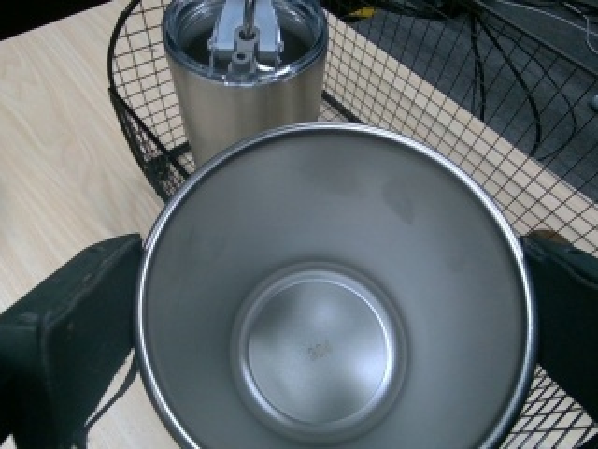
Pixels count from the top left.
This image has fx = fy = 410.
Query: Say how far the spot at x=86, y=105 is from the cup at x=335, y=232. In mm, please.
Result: 391mm
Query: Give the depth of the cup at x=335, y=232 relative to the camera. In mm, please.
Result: 108mm
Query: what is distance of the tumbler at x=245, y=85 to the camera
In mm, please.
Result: 188mm
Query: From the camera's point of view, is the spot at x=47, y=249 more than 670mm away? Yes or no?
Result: no
